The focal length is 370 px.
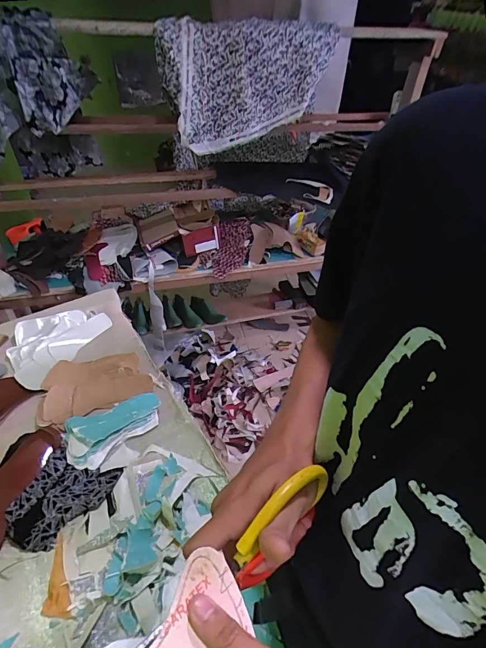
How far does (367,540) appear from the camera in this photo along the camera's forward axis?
26.7 centimetres

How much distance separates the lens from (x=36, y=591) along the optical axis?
1.799ft

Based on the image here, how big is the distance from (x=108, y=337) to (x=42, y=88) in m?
0.629

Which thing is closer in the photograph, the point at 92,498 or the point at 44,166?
the point at 92,498

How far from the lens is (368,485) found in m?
0.279

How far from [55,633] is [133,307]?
1.358 metres

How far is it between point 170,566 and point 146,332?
3.897 feet

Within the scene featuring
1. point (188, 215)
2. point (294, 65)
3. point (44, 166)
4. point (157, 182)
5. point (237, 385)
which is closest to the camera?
point (294, 65)

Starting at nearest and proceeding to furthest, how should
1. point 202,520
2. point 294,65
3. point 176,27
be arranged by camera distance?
point 202,520 < point 176,27 < point 294,65

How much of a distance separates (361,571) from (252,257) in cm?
124.0

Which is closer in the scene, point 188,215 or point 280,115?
point 280,115

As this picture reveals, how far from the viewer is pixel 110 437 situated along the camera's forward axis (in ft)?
2.328

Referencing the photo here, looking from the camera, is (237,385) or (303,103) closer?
(303,103)

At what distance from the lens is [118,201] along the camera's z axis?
1317 millimetres

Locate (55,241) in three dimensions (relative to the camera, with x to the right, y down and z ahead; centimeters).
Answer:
(-63.3, -27.8, 124.4)

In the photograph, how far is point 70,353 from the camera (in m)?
0.881

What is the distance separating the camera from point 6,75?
86.0 centimetres

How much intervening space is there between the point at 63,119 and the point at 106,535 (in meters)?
1.006

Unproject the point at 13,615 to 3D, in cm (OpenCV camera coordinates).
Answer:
(-32.8, 41.6, 52.7)

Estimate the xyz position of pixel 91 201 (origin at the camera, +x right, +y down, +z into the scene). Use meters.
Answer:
(-0.518, -0.417, 1.259)

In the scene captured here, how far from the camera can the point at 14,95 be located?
886 mm

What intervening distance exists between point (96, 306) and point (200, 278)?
18.04 inches

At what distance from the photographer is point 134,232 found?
142.7cm
